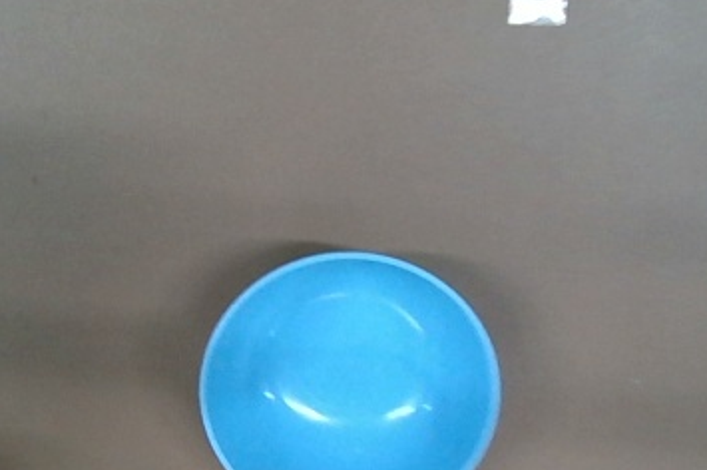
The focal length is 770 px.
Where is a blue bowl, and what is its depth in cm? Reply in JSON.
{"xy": [349, 373], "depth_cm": 39.6}
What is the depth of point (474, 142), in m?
0.369
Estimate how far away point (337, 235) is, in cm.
38.2
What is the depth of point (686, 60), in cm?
35.6
